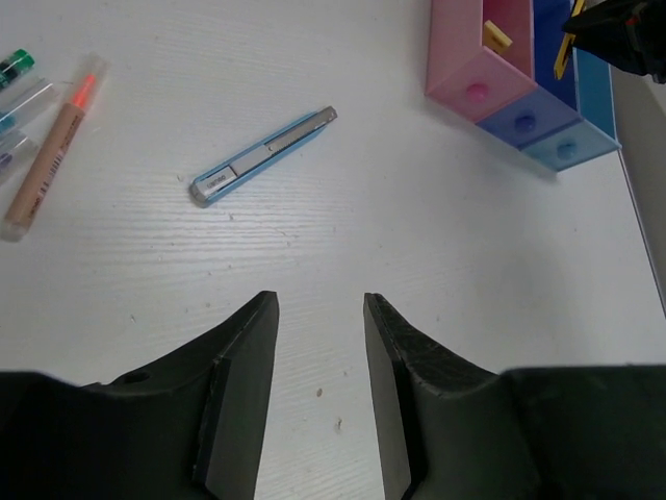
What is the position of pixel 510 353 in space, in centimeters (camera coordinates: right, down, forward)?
(16.9, 9.5, 39.3)

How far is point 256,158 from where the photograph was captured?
0.287m

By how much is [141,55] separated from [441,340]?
31.4cm

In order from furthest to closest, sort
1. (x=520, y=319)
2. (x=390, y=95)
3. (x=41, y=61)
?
(x=520, y=319) → (x=390, y=95) → (x=41, y=61)

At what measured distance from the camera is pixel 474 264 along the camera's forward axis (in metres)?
0.394

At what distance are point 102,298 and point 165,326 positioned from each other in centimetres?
3.8

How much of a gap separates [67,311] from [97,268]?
0.091 feet

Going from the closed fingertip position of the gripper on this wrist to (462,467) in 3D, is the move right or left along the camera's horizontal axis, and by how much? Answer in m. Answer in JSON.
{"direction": "right", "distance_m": 0.021}

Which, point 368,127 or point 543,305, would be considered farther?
point 543,305

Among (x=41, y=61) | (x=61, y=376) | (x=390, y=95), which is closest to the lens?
(x=61, y=376)

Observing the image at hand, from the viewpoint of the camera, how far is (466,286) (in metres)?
0.382

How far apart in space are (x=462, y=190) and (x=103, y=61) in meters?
0.319

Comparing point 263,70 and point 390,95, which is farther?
point 390,95

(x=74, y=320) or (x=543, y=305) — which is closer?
(x=74, y=320)

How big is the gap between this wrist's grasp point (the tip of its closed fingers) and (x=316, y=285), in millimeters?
152

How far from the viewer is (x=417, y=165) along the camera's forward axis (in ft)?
1.254

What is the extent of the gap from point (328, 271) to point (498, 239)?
210 mm

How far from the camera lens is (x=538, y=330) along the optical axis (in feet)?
1.388

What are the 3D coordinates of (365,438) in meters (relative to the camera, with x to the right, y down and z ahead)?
(0.022, 0.132, 0.294)

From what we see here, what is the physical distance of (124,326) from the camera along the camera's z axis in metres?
0.231

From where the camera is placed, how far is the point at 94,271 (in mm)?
229

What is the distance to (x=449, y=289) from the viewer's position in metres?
0.369

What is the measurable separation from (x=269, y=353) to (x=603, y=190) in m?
0.598

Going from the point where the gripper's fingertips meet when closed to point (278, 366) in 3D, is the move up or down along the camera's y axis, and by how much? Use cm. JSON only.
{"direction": "down", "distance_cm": 5.8}

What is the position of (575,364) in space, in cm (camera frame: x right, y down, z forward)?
(26.4, 11.9, 44.4)

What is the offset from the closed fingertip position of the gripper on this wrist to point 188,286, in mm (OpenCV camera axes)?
(-86, 3, 105)

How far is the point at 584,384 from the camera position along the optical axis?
0.033 metres
